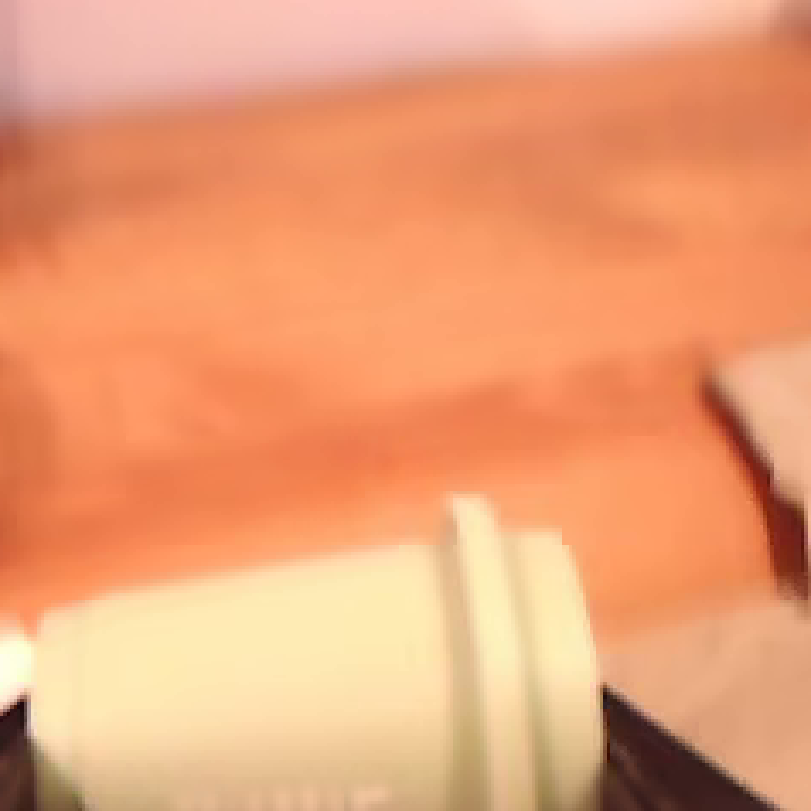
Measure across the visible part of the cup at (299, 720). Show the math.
Actual size ≈ 4.2 cm
Opposite edges: (32, 720), (601, 720)
Size in the image = 601 - 32 = 569 px
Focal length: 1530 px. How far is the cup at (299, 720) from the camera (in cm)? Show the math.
Distance from the camera = focal length × actual size / size in the image = 1530 × 4.2 / 569 = 11.3 cm
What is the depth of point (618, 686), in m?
0.370
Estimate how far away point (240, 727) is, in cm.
11.0
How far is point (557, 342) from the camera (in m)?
0.487
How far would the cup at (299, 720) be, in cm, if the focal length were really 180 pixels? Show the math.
Distance from the camera = focal length × actual size / size in the image = 180 × 4.2 / 569 = 1.3 cm
